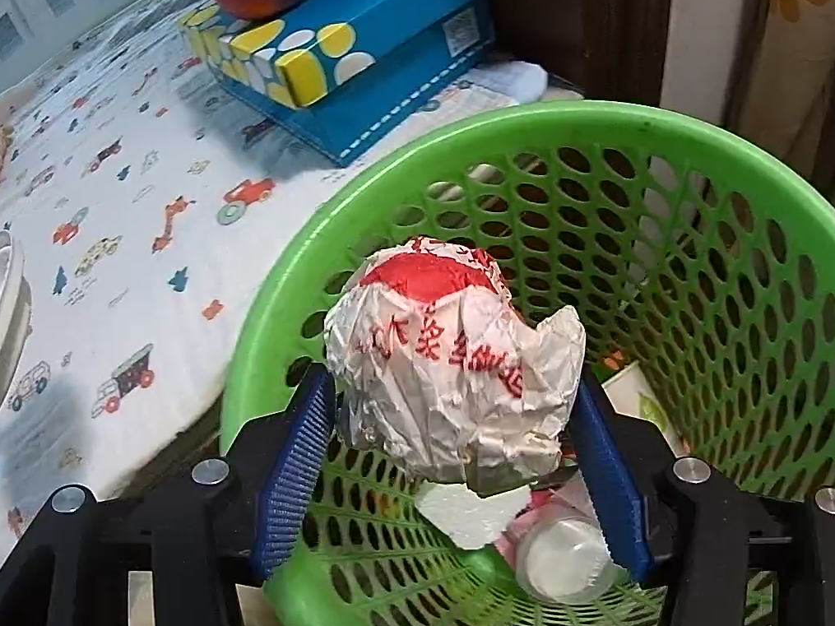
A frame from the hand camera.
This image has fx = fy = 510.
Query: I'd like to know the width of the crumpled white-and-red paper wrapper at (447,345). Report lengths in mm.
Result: ~55 mm
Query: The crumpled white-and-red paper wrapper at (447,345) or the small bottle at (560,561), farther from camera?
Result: The small bottle
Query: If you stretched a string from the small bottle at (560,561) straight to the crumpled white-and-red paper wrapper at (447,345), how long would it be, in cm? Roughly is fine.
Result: ~27 cm
